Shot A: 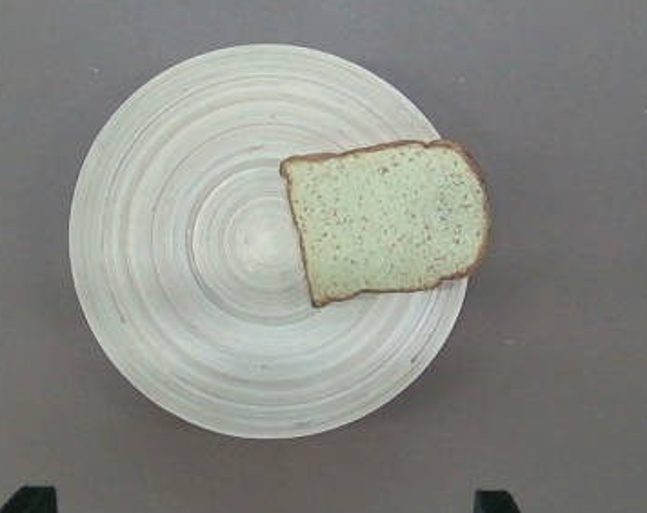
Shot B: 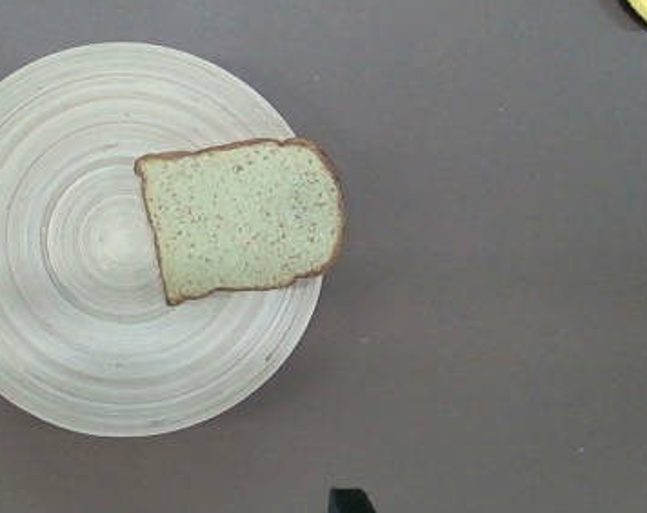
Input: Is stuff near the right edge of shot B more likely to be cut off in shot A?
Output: Yes.
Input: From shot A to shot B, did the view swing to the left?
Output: No.
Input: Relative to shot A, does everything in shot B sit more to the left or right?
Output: Left.
